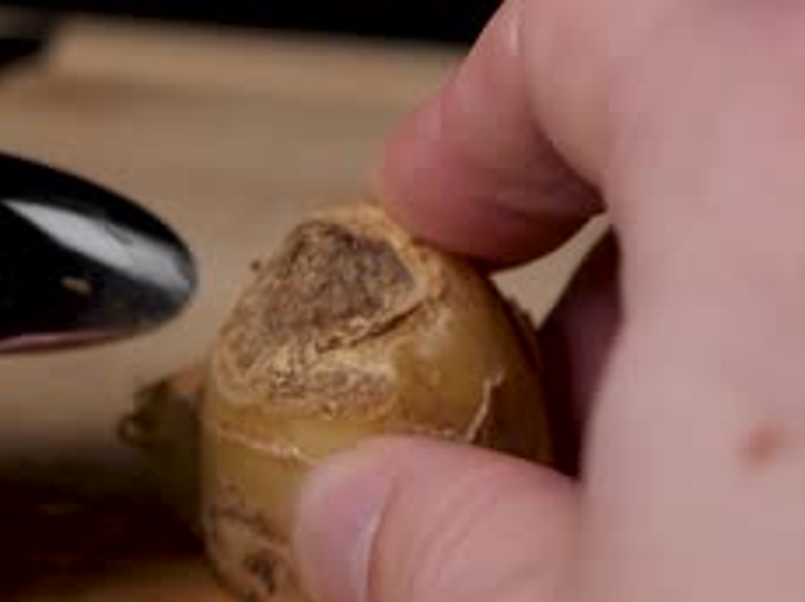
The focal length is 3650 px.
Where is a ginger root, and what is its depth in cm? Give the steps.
Location: (337, 386)
Edges: (194, 505), (477, 271)
Apparent size = sqrt((477 - 194)**2 + (505 - 271)**2) = 367 px
True size ~ 3.5 cm
Distance from the camera = focal length * true size / apparent size = 3650 * 3.5 / 367 = 34.8 cm
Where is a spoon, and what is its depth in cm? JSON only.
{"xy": [12, 264], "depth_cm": 35.3}
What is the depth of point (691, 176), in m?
0.281
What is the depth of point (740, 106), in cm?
28.1
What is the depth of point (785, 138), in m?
0.278
